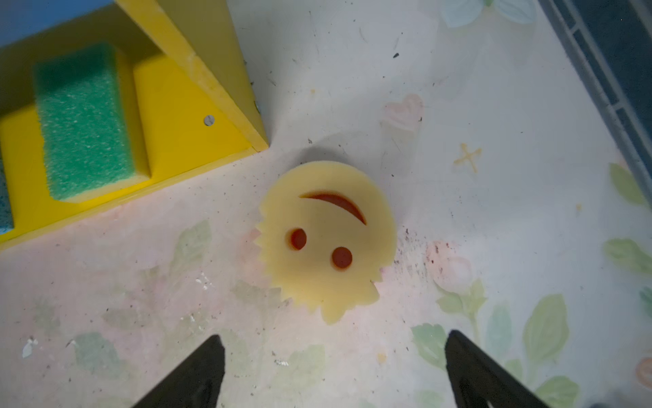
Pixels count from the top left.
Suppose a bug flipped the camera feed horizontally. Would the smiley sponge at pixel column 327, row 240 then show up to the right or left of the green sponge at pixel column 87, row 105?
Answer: Left.
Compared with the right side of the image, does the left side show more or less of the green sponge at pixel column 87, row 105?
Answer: More.
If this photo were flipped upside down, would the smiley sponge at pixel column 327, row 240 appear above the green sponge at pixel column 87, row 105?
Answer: Yes.
